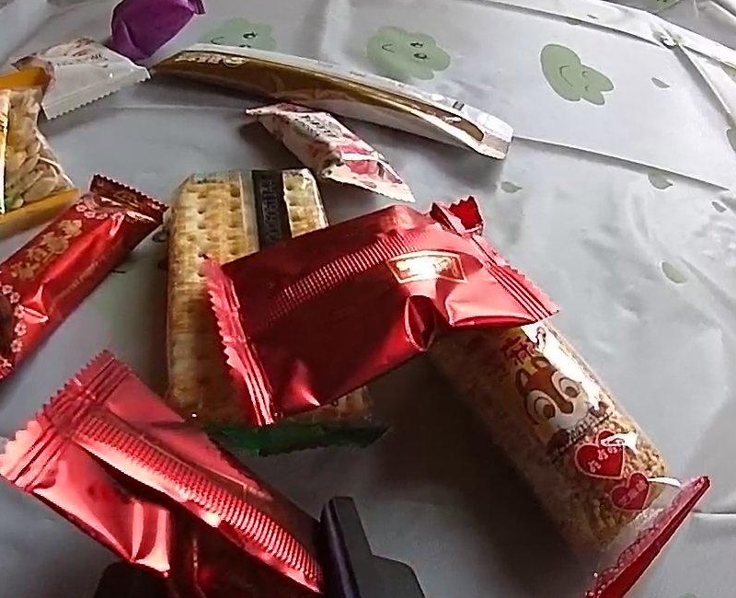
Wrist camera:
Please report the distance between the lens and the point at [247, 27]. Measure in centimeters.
30.0cm
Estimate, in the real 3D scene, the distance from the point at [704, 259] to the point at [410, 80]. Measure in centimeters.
16.0cm
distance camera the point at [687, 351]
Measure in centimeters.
17.7cm
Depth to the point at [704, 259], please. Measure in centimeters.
21.0cm
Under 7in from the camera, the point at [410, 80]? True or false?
false
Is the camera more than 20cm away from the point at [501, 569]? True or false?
false
